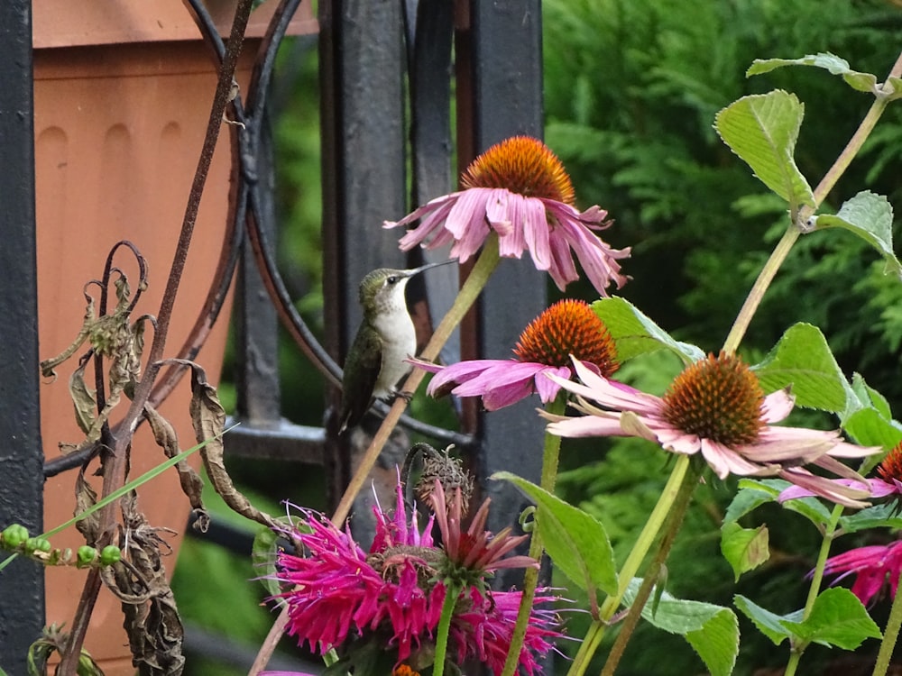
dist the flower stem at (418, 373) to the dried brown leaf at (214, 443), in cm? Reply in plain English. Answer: As the crow flies, the flower stem at (418, 373) to the dried brown leaf at (214, 443) is 8.2 cm.
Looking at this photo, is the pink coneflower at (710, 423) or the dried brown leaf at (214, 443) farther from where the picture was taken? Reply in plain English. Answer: Given the pink coneflower at (710, 423) and the dried brown leaf at (214, 443), the farther one from the lens is the dried brown leaf.
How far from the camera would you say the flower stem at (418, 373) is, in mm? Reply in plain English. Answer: The estimated depth of the flower stem at (418, 373) from the camera is 628 mm.
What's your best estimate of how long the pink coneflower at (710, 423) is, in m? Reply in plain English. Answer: The actual length of the pink coneflower at (710, 423) is close to 0.099 m.
